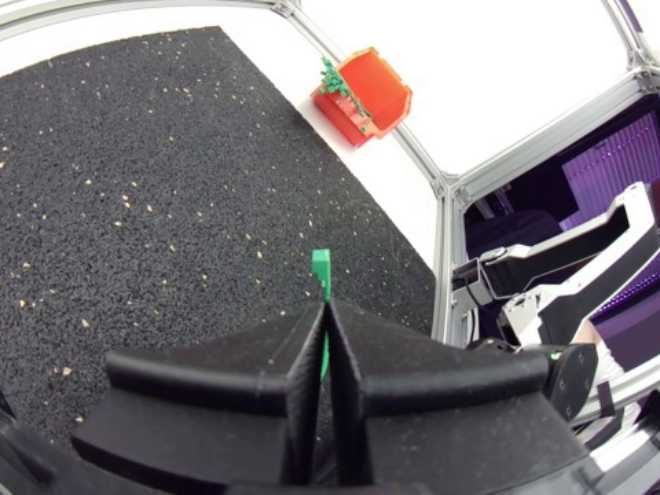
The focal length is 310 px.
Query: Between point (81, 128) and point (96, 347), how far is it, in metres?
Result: 0.180 m
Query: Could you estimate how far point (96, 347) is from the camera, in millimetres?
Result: 153 mm
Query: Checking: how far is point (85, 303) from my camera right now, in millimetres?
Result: 158 mm
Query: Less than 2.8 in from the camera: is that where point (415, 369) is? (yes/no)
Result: yes
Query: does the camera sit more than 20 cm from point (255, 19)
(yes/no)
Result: yes
